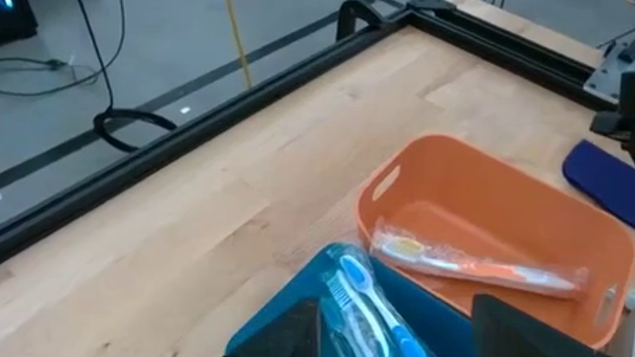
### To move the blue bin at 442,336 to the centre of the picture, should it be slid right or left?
left

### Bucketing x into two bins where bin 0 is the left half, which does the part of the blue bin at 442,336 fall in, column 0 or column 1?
column 1

